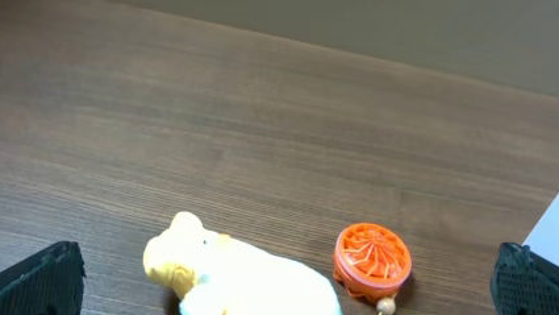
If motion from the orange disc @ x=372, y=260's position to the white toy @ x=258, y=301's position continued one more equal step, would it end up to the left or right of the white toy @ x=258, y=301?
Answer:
Left.
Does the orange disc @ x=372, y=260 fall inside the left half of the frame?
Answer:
No.
